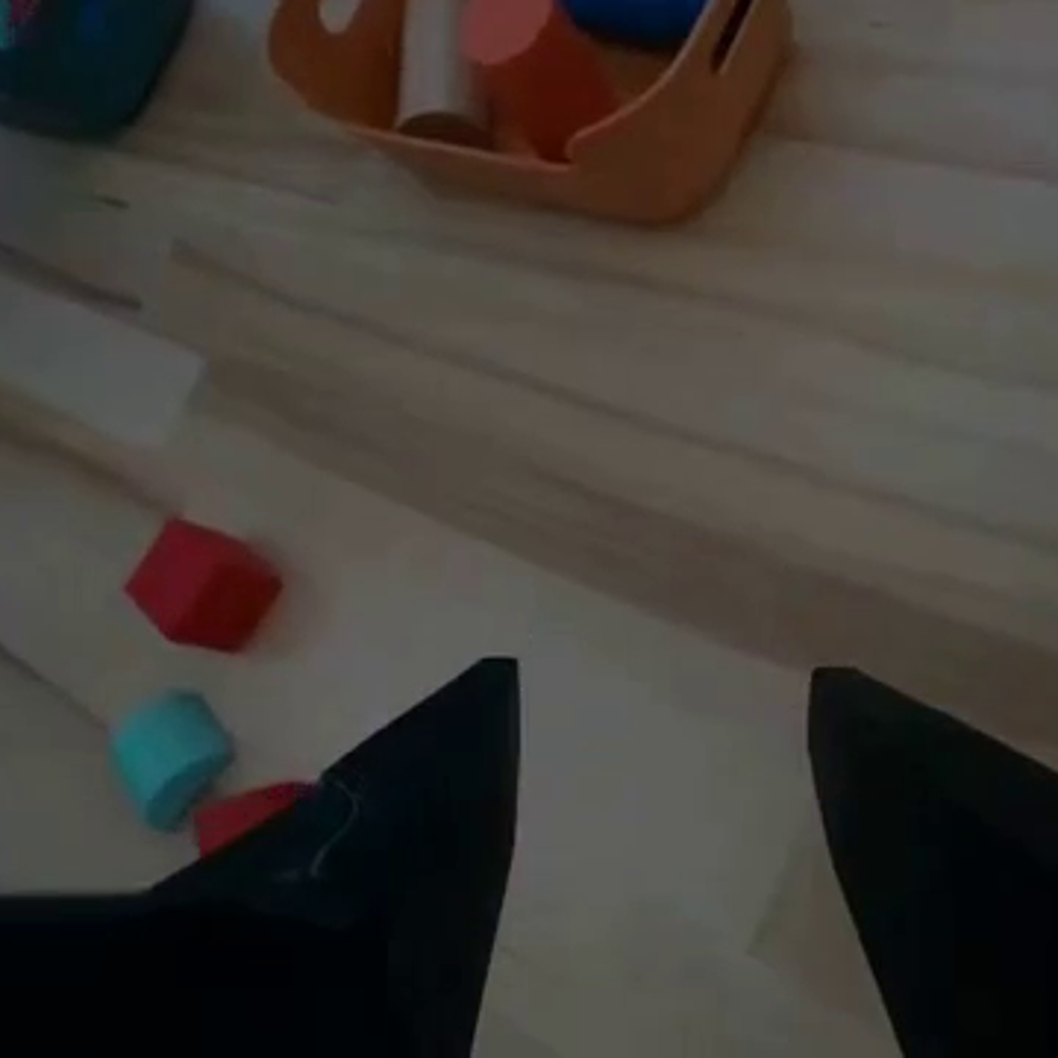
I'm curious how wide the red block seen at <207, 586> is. roughly 41 mm
